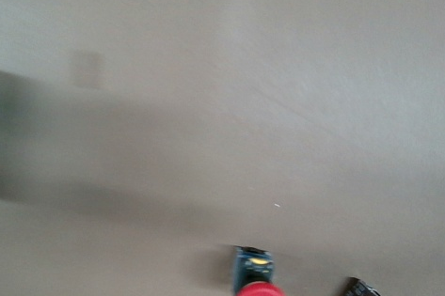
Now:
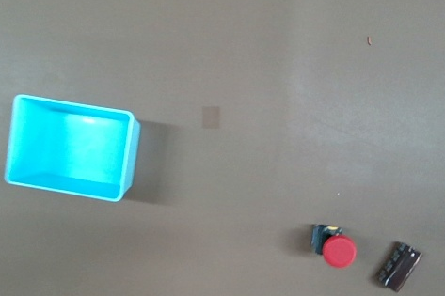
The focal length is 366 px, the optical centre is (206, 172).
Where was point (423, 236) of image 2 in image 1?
[391, 272]
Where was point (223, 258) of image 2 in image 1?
[100, 285]
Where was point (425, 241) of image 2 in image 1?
[393, 281]
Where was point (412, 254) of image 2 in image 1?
out of view
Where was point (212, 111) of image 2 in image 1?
[89, 58]
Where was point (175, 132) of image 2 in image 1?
[28, 87]
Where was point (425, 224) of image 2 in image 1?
[396, 256]
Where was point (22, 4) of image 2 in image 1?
out of view
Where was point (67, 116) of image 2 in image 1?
out of view
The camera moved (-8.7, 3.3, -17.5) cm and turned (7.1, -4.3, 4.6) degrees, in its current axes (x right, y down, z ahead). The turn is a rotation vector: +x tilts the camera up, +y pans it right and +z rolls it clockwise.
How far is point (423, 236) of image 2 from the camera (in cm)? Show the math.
Same point in image 1: (391, 272)
Lens distortion: small
Without the rotation = (391, 272) rotated by (-7.1, 4.3, -4.6) degrees = (446, 310)
Parallax in y = 310 - 236 = 74 px
Pixels from centre = 310 - 172 = 138 px
Depth = (focal length * move down - pixels from centre * move ahead) / parallax = (366 * 3.3 - 138 * (-17.5)) / 74 = (1207.8 - (-2415)) / 74 = 3622.8 / 74 = 49.0 cm
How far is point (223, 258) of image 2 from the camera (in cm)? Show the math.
Same point in image 1: (100, 285)
Lens distortion: small
Without the rotation = (100, 285) rotated by (-7.1, 4.3, -4.6) degrees = (136, 342)
Parallax in x = 136 - 223 = -87 px
Pixels from centre = 136 - 206 = -70 px
Depth = (focal length * move right - pixels from centre * move ahead) / parallax = (366 * (-8.7) - (-70) * (-17.5)) / (-87) = (-3184.2 - 1225) / (-87) = -4409.2 / (-87) = 50.7 cm
